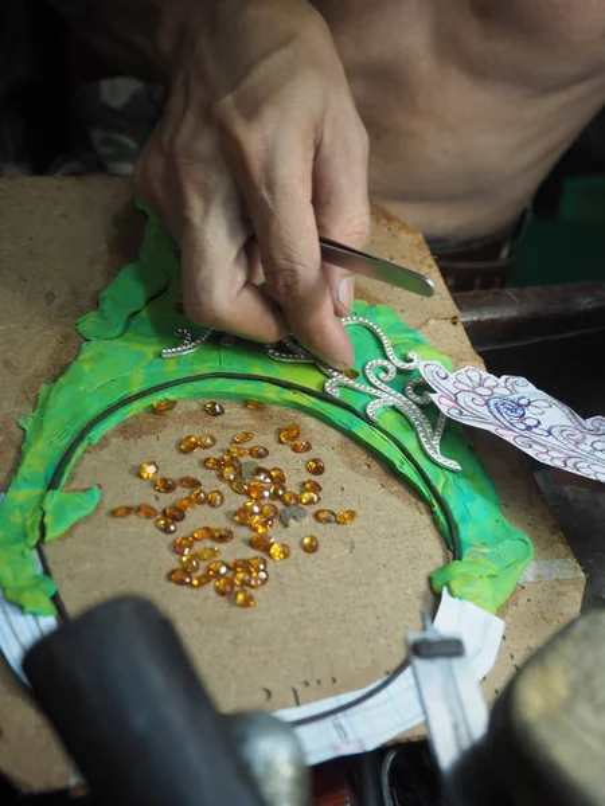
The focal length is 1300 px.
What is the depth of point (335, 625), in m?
0.414
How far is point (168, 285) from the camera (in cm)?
51.2
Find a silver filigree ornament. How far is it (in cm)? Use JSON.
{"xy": [339, 380], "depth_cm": 48.3}
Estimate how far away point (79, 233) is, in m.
0.534
